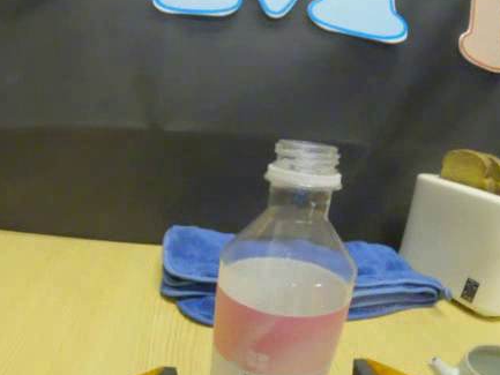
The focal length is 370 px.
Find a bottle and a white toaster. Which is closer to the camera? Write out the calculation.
Bottle: at (284, 280), depth ≈ 13.6 cm
White toaster: at (479, 240), depth ≈ 40.0 cm
Comparison: 13.6 < 40.0
Closer to the camera: bottle
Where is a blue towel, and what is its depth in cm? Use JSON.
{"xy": [392, 289], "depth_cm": 41.7}
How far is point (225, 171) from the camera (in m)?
0.503
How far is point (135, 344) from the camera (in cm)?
30.4
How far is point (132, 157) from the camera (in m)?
0.481
